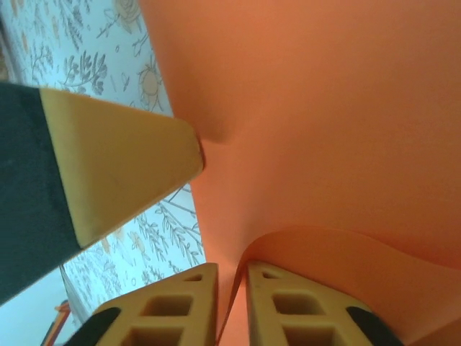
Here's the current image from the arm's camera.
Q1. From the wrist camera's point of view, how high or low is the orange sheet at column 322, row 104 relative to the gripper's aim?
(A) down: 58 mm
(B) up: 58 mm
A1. B

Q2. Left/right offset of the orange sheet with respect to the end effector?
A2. Right: 19 mm.

